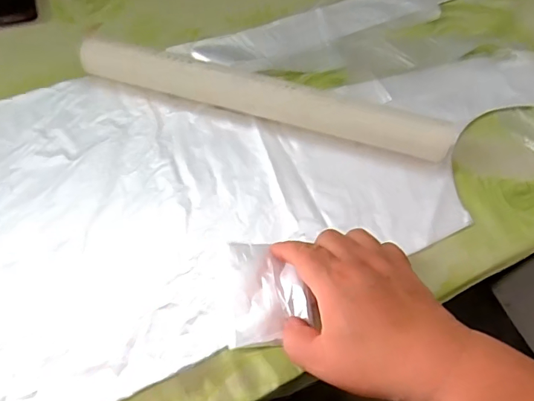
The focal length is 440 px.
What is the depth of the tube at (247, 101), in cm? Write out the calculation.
Edge pixels: (79, 50), (454, 144)
Physical span ≈ 36.9 cm
Span in pixels = √((454 − 79)² + (144 − 50)²) = 387 px
Distance from the camera = focal length × physical span ÷ span in pixels = 440 × 36.9 ÷ 387 = 42.0 cm
